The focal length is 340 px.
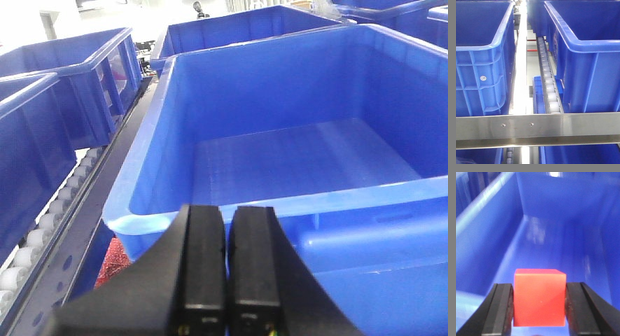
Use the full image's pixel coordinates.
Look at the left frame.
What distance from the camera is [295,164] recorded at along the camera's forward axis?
516 millimetres

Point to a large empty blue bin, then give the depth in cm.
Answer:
[280, 168], 51.3 cm

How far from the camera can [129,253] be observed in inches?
8.27

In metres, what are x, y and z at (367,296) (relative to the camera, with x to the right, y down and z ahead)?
(0.094, 0.090, 0.217)

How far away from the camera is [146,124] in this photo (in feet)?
1.090

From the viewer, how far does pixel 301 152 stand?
1.774 ft

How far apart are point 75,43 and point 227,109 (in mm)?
566

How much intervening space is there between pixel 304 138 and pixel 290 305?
0.526 m

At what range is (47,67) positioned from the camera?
95.6 centimetres

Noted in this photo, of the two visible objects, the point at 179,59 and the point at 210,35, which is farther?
the point at 210,35

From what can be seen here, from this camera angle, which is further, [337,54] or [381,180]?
[337,54]

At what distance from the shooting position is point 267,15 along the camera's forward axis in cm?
93.1

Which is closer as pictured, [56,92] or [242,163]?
[242,163]

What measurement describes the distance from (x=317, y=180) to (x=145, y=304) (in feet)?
1.409

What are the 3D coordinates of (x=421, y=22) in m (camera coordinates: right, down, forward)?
(0.381, -0.242, 0.646)

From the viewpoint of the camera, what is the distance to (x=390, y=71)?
1.555 ft

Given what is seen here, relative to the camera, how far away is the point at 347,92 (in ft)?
1.914

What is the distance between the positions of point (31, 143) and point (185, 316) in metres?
0.510
